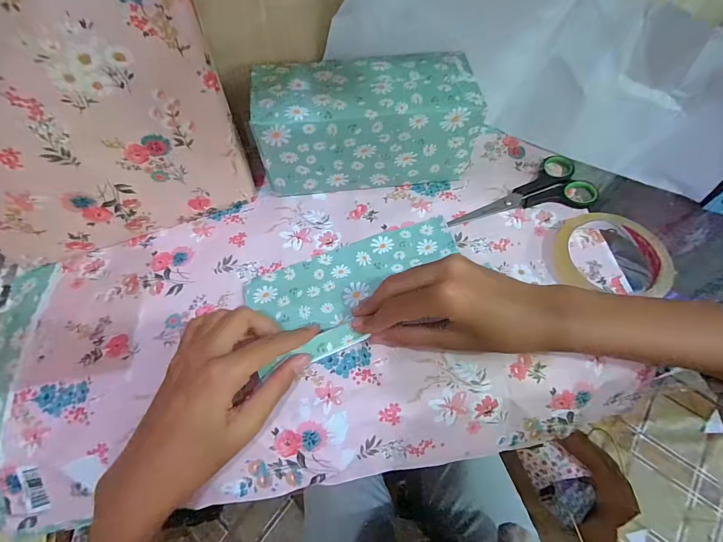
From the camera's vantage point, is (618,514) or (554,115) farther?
(618,514)

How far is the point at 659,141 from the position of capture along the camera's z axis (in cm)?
34.1

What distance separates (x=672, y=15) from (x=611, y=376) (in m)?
0.297

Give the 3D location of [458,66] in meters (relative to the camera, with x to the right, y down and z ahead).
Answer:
(0.084, -0.177, 0.310)

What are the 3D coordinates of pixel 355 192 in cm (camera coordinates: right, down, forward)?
(-0.6, -7.8, 35.4)

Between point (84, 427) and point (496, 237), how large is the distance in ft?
1.172

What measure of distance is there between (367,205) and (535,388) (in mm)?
211

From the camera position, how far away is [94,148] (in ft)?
0.811

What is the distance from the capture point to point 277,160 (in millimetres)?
310

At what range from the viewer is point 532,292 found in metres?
0.239

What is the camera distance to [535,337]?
233 millimetres

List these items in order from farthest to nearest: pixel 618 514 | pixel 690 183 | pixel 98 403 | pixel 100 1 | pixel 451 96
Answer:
pixel 618 514, pixel 690 183, pixel 451 96, pixel 98 403, pixel 100 1

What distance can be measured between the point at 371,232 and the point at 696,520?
1321 millimetres

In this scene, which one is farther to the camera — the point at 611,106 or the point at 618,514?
the point at 618,514

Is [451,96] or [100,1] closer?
[100,1]

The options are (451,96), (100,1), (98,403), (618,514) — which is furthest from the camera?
(618,514)

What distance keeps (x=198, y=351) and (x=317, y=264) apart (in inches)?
4.79

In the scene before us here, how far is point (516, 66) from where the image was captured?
352 mm

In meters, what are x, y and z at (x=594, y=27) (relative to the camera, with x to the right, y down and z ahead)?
(0.205, -0.214, 0.315)

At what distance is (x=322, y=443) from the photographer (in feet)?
0.841

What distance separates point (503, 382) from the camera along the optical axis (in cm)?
26.8

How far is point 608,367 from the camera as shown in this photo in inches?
10.84

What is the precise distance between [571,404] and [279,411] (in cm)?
21.9
